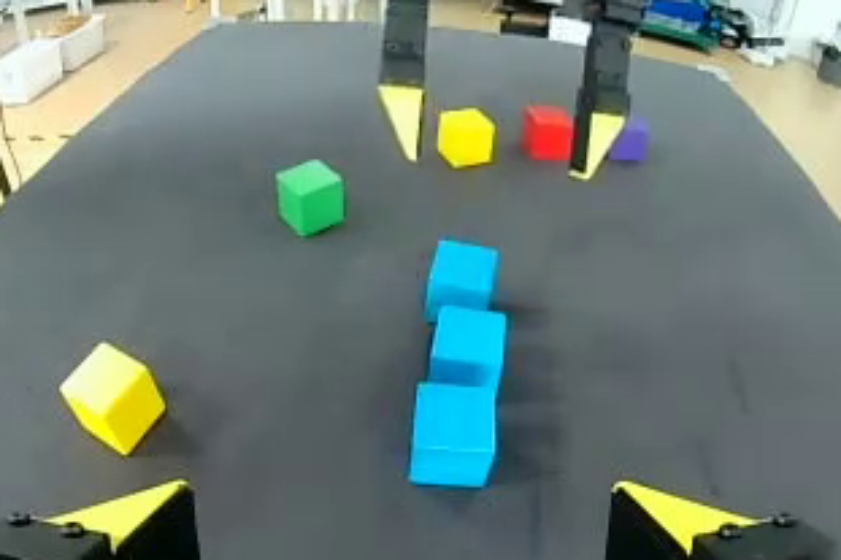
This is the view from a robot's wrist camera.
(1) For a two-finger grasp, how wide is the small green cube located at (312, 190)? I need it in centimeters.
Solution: 4.0 centimeters
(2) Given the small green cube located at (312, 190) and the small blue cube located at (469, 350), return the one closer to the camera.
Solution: the small blue cube
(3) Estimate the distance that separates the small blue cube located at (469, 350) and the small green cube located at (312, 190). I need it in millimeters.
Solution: 142 millimeters
